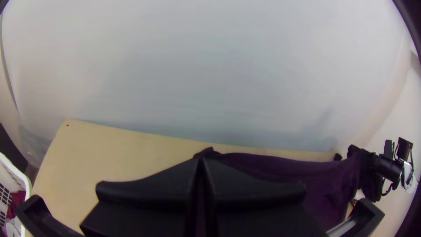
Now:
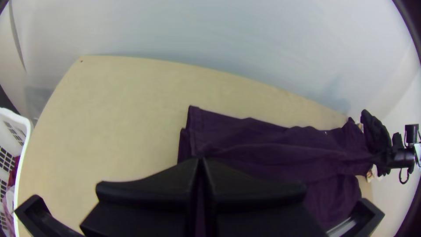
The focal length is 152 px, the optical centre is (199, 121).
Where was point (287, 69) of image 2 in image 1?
[266, 127]
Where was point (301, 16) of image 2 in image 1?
[281, 74]
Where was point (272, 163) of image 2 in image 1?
hidden
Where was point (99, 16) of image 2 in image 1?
[78, 85]
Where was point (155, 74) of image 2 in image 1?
[133, 150]
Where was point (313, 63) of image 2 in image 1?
[294, 116]
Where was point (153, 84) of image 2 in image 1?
[132, 160]
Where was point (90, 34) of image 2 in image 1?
[73, 101]
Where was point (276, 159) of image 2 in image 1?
hidden
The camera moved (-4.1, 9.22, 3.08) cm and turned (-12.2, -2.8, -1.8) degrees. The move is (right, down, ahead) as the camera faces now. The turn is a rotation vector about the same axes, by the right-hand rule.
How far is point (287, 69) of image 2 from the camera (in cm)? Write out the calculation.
Same point in image 1: (266, 127)
Lens distortion: too large to triangulate
Depth ≈ 38.3 cm
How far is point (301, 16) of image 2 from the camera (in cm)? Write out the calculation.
Same point in image 1: (281, 74)
Lens distortion: too large to triangulate
Depth ≈ 24.0 cm
